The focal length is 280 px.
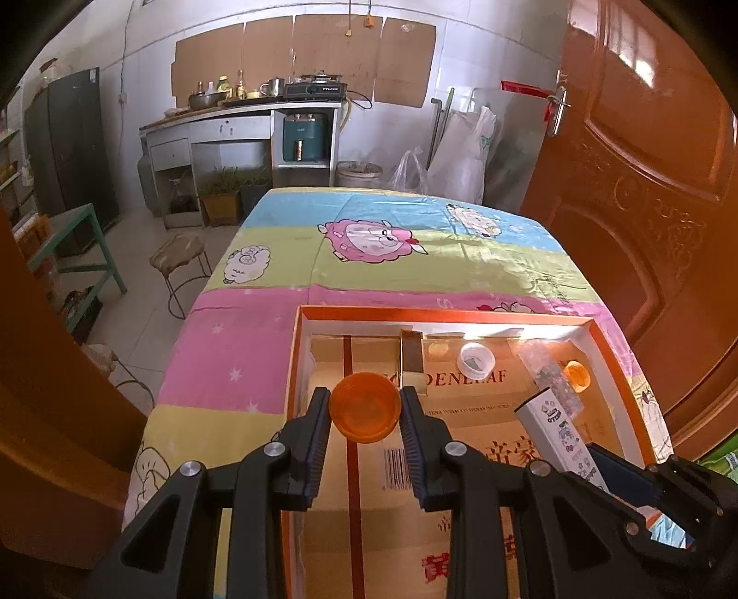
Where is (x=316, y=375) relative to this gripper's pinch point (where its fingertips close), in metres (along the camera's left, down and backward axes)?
(0.036, 0.004, -0.069)

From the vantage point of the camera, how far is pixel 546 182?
708 millimetres

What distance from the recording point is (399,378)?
196mm

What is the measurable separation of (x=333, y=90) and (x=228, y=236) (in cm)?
99.4

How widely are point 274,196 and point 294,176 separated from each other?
1.199m

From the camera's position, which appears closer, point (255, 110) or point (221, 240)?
point (255, 110)

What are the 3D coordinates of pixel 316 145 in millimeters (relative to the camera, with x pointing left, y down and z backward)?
(273, -964, -1315)

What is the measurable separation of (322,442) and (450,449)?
4.3cm

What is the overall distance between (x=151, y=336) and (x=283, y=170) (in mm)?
1103

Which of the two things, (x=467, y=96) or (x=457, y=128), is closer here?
(x=457, y=128)

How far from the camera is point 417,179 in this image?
107.8cm

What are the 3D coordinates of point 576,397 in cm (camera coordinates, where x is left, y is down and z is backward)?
(-17.0, 6.1, -17.7)

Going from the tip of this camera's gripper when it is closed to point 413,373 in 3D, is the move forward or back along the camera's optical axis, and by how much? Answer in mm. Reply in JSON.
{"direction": "forward", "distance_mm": 57}

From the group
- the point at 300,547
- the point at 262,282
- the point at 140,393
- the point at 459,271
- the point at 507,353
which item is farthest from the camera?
the point at 140,393

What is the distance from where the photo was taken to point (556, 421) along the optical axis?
10.9 cm

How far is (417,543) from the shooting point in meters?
0.125

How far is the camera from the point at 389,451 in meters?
0.162

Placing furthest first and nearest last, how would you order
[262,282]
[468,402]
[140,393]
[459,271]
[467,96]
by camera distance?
[467,96], [140,393], [459,271], [262,282], [468,402]

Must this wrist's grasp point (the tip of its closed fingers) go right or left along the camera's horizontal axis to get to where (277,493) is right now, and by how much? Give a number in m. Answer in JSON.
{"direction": "left", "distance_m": 0.024}

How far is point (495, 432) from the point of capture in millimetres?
175

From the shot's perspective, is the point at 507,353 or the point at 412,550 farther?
the point at 507,353

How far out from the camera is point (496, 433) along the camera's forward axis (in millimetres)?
176

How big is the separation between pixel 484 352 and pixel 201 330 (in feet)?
0.788

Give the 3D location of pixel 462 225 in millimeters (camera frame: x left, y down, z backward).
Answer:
(-147, -149, -401)

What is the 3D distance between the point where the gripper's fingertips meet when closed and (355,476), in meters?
0.059

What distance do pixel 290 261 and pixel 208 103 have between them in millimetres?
1529

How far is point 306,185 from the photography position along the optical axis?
4.829 ft
